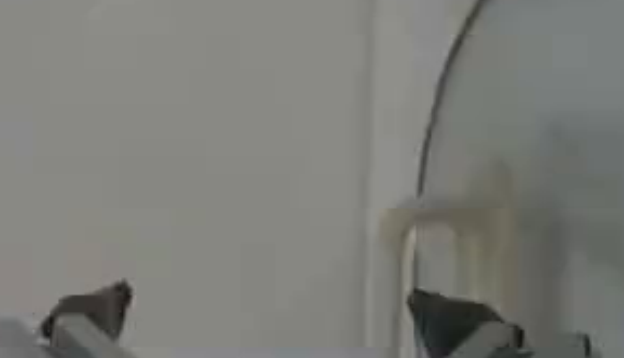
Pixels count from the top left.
Where along the depth axis is the spot at pixel <538, 98>, counting from the camera?
Answer: 12.3 inches or so.
Where along the depth axis is the spot at pixel <564, 211>, counting from the camera?
Answer: 11.8 inches or so.
Where along the depth axis is the spot at pixel <100, 261>, counting from the camera?
Answer: 21.6 inches or so.
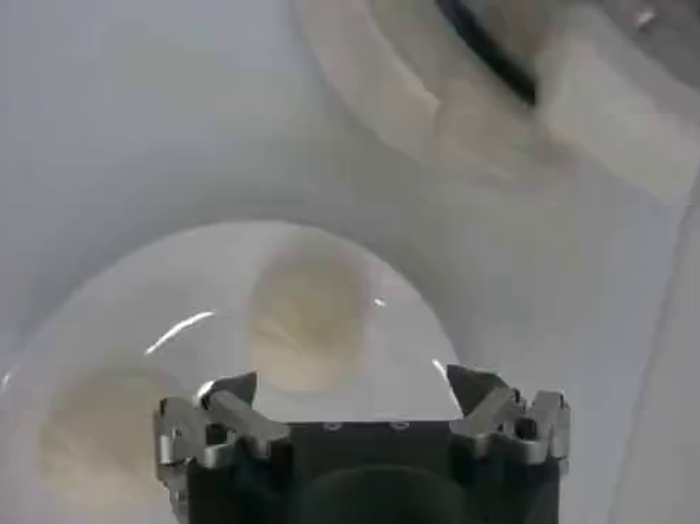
Where along the depth axis is the spot at pixel <150, 436>, counting from the camera?
Answer: 11.3 inches or so.
Where along the depth axis is the spot at pixel <325, 215>, counting from the camera?
Answer: 13.2 inches or so.
Where along the depth axis is the spot at pixel <635, 449>, counting from the camera?
Answer: 17.8 inches or so.
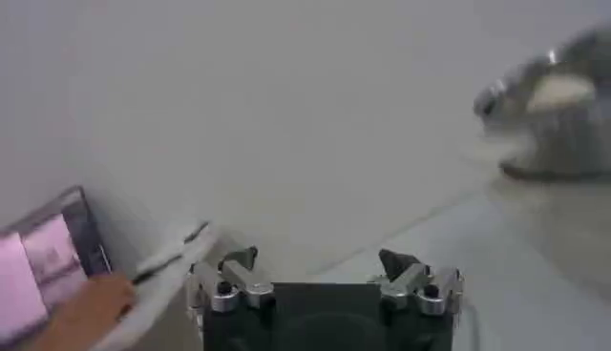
Where along the depth axis is the spot at pixel <69, 158>, counting from the camera?
Answer: 29.2 inches or so.
Where along the depth axis is the spot at pixel <126, 332>, counting from the camera?
Answer: 15.6 inches or so.
Where along the depth axis is the spot at pixel <383, 157>, counting from the camera?
Answer: 26.5 inches or so.
